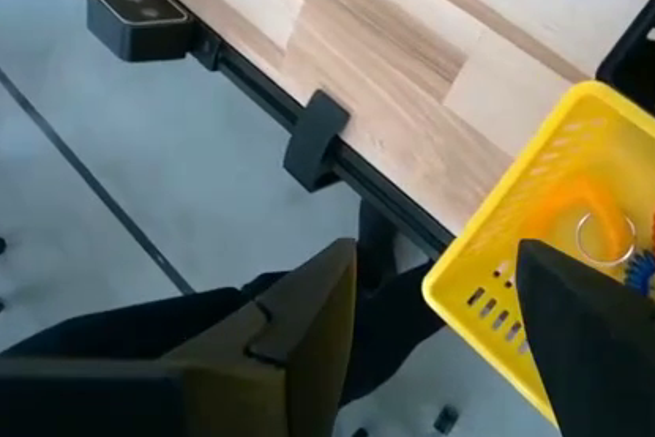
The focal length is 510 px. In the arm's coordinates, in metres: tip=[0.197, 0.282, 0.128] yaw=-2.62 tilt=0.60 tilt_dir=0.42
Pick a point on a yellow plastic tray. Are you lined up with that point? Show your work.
Yellow plastic tray: at (600, 139)
Spot straight below the gripper: (582, 146)
Error right in the image ≈ 0.002 m
Error up in the image ≈ 0.000 m
Image right, in the arm's axes = (cos(yaw), sin(yaw)) = (cos(-2.62), sin(-2.62)) = (-0.867, -0.498)
Image up, in the arm's axes = (-sin(yaw), cos(yaw)) = (0.498, -0.867)
Move = error right * image right + error up * image up = 0.002 * (-0.867, -0.498) + 0.000 * (0.498, -0.867) = (-0.002, -0.001) m
New position = tip + move = (0.197, 0.282) + (-0.002, -0.001) = (0.195, 0.281) m
Distance to move = sqrt((-0.002)^2 + (-0.001)^2) = 0.002 m
Lined up (within 0.02 m)? 0.002 < 0.02, so yes
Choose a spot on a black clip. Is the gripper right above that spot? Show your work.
Black clip: at (313, 145)
Spot straight below the gripper: (582, 146)
Error right in the image ≈ -0.153 m
Error up in the image ≈ -0.024 m
Image right, in the arm's axes = (cos(yaw), sin(yaw)) = (cos(-2.62), sin(-2.62)) = (-0.867, -0.498)
Image up, in the arm's axes = (-sin(yaw), cos(yaw)) = (0.498, -0.867)
Move = error right * image right + error up * image up = -0.153 * (-0.867, -0.498) + (-0.024) * (0.498, -0.867) = (0.121, 0.097) m
New position = tip + move = (0.197, 0.282) + (0.121, 0.097) = (0.318, 0.379) m
Distance to move = sqrt(0.121^2 + 0.097^2) = 0.155 m
Lined up (within 0.02 m)? 0.155 >= 0.02, so no
